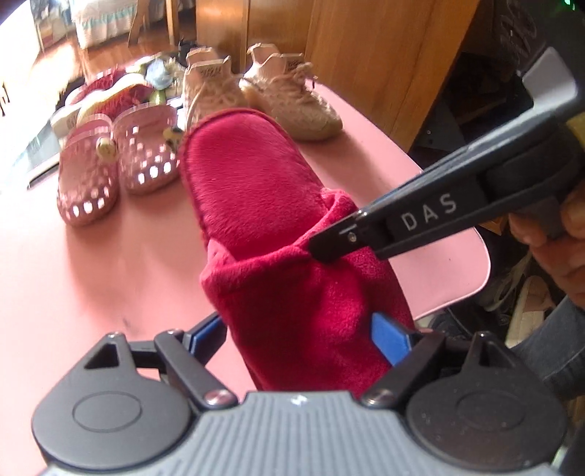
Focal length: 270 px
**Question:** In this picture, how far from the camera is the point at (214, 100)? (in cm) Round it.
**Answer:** 24

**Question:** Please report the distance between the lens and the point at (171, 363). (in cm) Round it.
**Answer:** 7

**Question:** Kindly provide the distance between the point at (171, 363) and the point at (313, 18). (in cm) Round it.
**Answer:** 50

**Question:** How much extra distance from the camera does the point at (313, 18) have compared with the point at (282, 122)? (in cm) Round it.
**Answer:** 4

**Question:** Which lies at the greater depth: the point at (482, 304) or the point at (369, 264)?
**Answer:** point at (482, 304)

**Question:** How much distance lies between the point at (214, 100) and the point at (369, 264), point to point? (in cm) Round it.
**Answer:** 22

